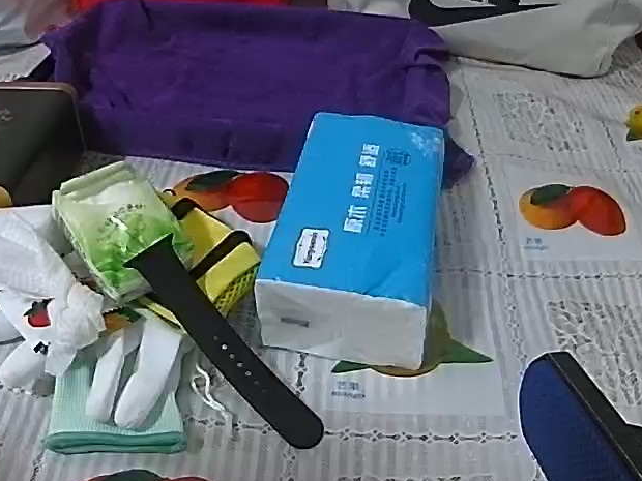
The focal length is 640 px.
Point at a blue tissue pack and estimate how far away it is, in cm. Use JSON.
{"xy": [343, 287], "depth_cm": 30.5}
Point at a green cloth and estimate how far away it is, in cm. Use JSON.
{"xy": [73, 431], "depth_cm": 28.9}
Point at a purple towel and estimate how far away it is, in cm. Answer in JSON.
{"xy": [223, 86], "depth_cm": 56.1}
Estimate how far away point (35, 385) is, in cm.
32.5
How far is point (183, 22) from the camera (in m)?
0.635
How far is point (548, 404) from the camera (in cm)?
9.6
